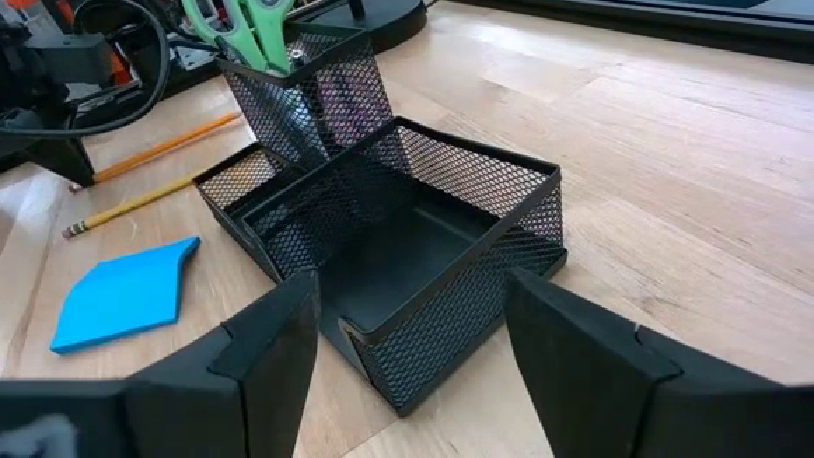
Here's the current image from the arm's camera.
Which side of the scissors is its far side from the gripper, left or right, as the camera sees it?
Answer: left
If this photo were rotated a quarter turn clockwise, which part would the scissors end up in, top or bottom?
Answer: top
